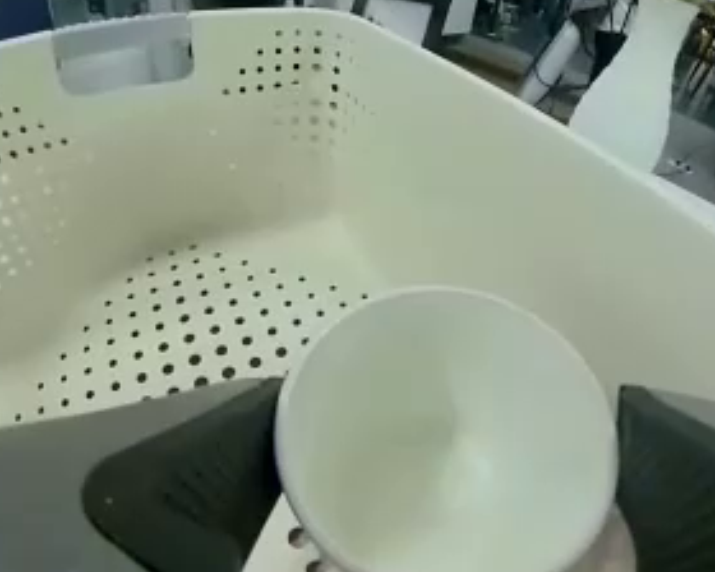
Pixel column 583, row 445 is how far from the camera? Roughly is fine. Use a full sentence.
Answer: Pixel column 583, row 445 sits 0.08 meters from the camera.
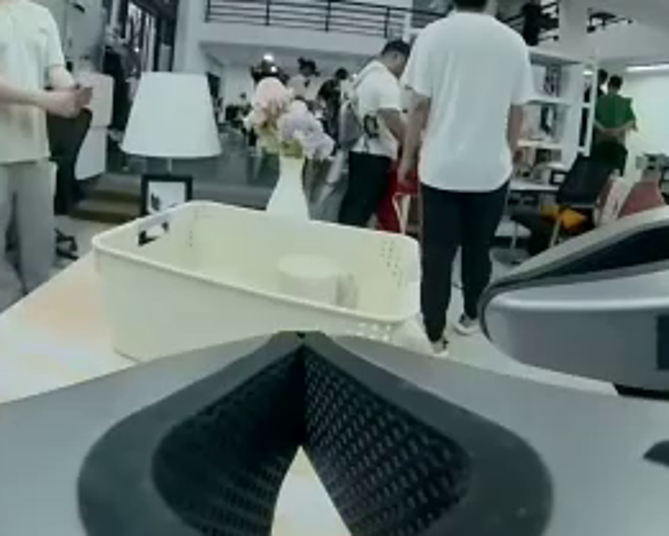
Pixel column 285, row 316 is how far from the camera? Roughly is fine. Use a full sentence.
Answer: Pixel column 285, row 316 sits 0.36 meters from the camera.
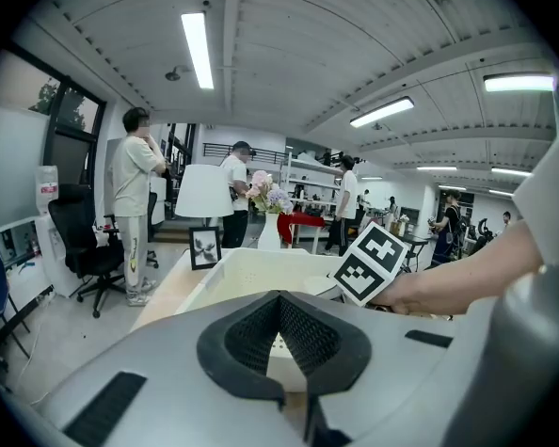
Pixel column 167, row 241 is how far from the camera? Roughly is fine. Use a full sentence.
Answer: Pixel column 167, row 241 sits 2.35 meters from the camera.
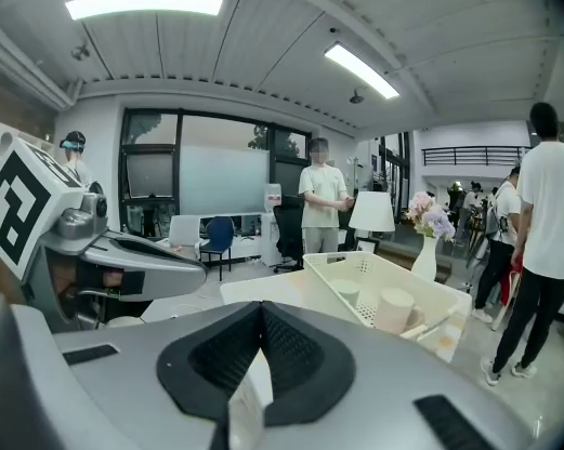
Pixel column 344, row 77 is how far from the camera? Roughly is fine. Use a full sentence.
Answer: Pixel column 344, row 77 sits 1.80 meters from the camera.
